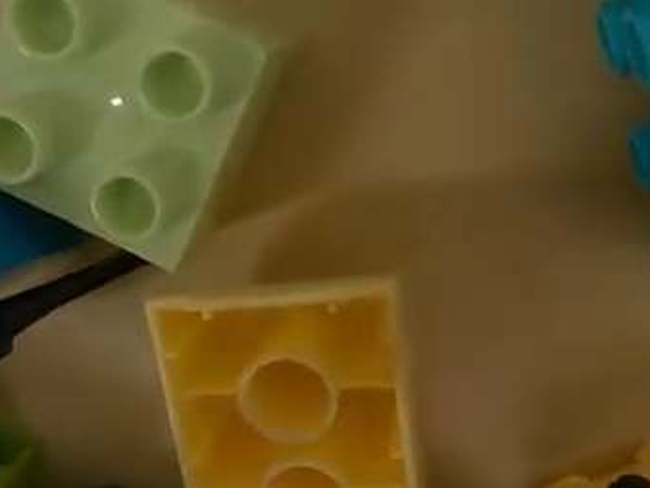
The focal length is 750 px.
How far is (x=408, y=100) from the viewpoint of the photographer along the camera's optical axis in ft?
0.351

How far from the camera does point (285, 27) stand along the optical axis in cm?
10.6

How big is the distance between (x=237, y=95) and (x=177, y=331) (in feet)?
0.107

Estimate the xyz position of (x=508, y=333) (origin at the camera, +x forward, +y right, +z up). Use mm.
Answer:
(116, 29, -14)

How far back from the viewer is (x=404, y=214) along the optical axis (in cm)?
11.2

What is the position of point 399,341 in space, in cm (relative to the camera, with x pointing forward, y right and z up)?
(9.5, 0.9, -1.2)

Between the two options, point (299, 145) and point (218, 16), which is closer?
point (218, 16)

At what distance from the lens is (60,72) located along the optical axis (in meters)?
0.091

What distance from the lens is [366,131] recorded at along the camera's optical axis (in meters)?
0.109

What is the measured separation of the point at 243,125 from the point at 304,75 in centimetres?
1.8

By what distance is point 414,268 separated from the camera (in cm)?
11.5

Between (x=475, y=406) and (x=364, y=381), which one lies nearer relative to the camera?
(x=364, y=381)

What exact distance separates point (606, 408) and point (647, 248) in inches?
1.08

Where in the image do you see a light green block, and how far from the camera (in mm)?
[120, 100], 91 mm

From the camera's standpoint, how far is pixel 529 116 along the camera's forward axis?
0.345 feet

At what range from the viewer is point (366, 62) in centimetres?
10.6
